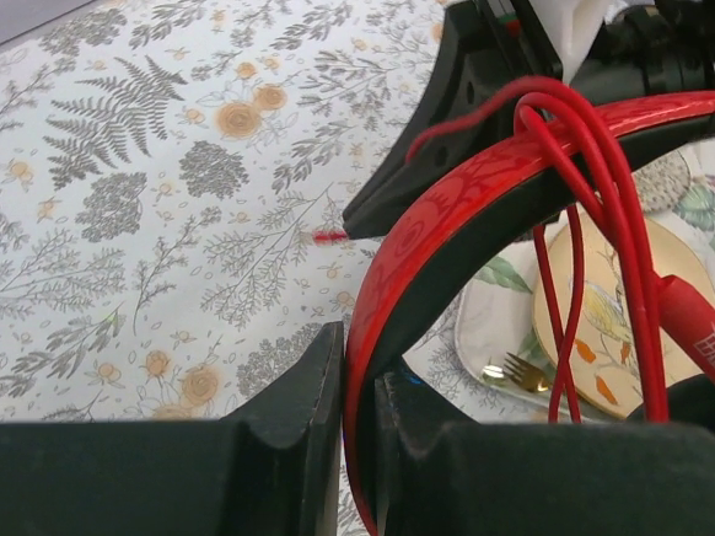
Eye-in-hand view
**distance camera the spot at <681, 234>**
Approximately 20.3 inches.

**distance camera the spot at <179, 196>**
Approximately 17.1 inches.

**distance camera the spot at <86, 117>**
Approximately 17.4 inches.

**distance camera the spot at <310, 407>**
Approximately 3.3 inches.

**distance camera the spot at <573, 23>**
Approximately 6.5 inches.

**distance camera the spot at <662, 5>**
Approximately 7.4 inches.

